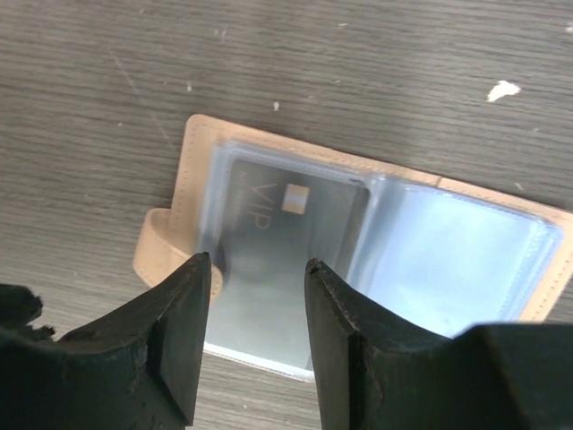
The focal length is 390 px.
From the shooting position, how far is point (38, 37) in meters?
0.145

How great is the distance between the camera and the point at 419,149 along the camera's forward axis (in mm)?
153

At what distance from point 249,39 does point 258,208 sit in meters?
0.063

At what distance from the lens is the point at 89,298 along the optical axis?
0.588 ft

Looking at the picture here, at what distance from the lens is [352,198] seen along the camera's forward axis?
149 mm

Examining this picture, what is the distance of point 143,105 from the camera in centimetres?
15.1

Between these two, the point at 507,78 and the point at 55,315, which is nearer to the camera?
the point at 507,78

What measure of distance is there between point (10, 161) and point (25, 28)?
5.5cm

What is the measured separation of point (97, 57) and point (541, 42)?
0.163 m

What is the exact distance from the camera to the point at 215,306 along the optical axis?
0.167 m

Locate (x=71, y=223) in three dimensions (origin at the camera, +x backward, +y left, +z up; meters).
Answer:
(-0.168, 0.097, -0.004)

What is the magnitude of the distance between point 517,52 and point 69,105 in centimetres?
17.1

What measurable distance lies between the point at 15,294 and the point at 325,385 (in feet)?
0.312

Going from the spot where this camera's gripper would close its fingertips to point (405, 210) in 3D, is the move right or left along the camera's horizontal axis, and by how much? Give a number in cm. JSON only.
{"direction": "right", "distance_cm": 5.7}

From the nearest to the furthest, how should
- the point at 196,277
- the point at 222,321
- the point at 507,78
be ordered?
1. the point at 196,277
2. the point at 507,78
3. the point at 222,321

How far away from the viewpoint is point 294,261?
0.519 feet

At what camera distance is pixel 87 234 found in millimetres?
169

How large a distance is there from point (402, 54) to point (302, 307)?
0.346 ft

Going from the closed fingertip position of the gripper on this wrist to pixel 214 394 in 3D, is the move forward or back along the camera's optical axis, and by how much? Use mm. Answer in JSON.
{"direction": "forward", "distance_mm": 45}

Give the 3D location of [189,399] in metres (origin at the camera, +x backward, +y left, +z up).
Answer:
(-0.108, 0.028, -0.053)

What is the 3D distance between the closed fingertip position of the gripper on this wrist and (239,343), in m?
0.045

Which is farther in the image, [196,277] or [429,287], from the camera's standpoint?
[429,287]

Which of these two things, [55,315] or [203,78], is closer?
[203,78]

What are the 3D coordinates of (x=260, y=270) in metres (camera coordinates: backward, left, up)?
(-0.161, 0.011, -0.023)

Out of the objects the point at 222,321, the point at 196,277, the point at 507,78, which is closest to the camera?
the point at 196,277

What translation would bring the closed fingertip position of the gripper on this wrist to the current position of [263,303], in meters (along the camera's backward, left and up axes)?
(-0.016, -0.002, -0.018)

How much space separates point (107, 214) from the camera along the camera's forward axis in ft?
0.544
